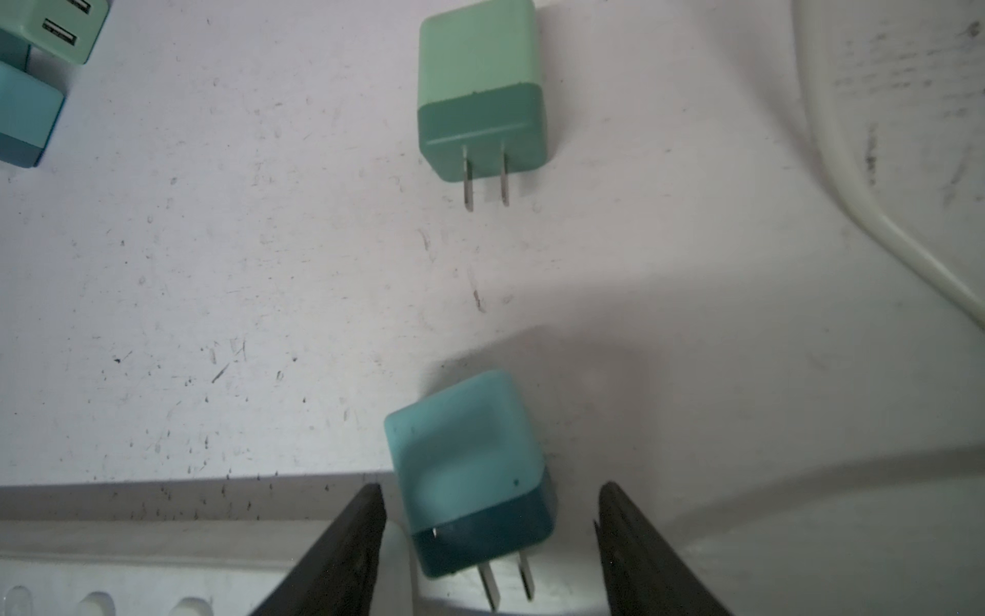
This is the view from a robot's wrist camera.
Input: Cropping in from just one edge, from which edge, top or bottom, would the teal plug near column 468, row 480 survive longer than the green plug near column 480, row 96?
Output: top
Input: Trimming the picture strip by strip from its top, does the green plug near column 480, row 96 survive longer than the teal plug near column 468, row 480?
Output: no
